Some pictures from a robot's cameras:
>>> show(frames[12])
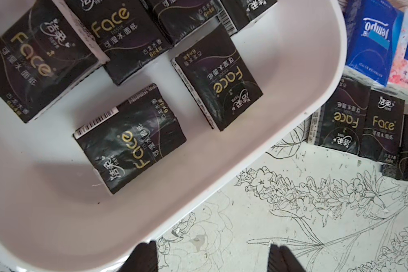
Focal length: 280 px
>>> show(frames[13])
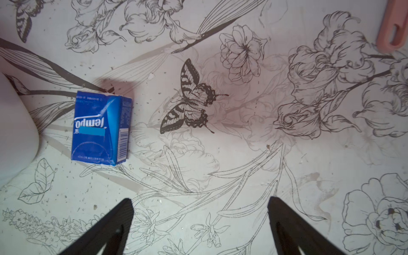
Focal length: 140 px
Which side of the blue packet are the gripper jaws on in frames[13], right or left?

right

